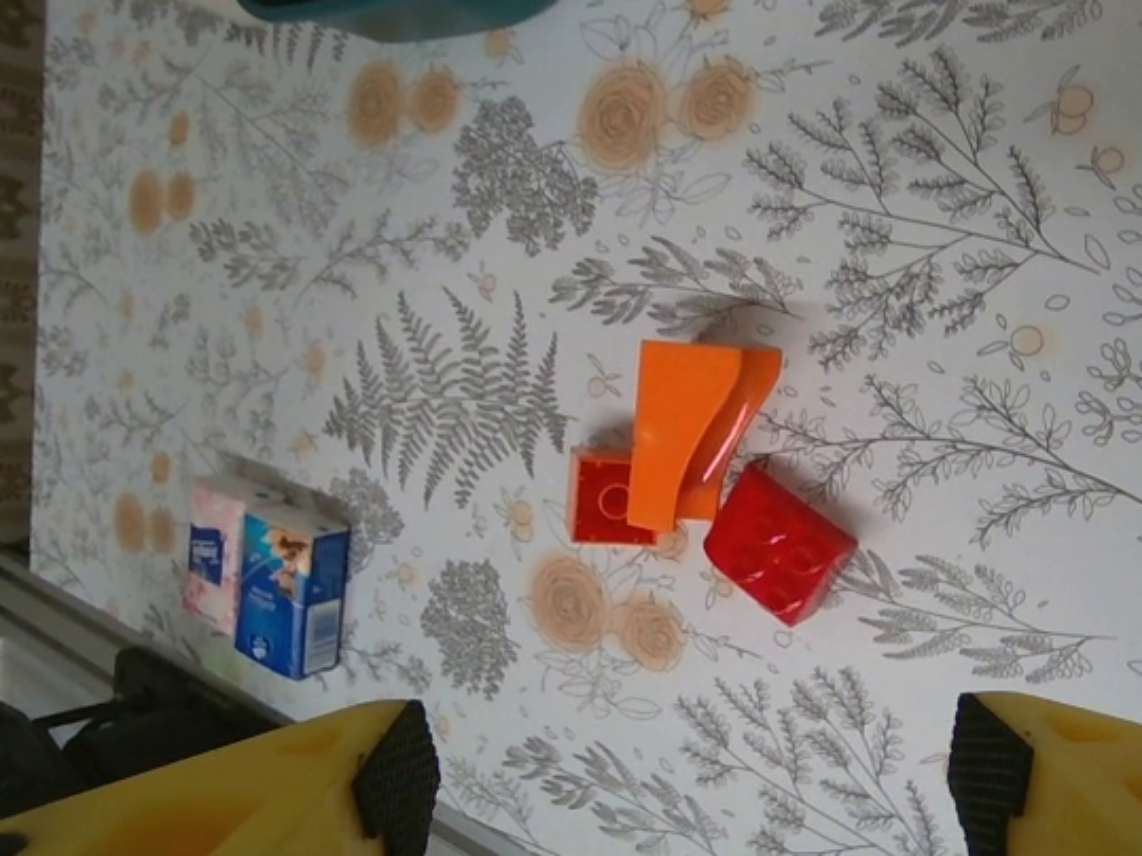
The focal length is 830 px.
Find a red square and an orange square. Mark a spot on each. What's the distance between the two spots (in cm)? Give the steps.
Red square: pixel (776, 539), depth ≈ 26.9 cm
Orange square: pixel (602, 498), depth ≈ 30.0 cm
Gap across the image ≈ 6.0 cm
Depth gap = 30.0 - 26.9 = 3.1 cm
Straight-line distance = √(gap across the image² + depth gap²) = √(6.0² + 3.1²) = 6.8 cm
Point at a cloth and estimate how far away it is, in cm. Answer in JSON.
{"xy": [1060, 227], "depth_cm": 24.0}
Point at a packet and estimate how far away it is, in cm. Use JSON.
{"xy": [268, 573], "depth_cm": 40.2}
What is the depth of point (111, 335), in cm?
53.1
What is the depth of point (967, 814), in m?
0.090
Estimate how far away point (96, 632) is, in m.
0.553
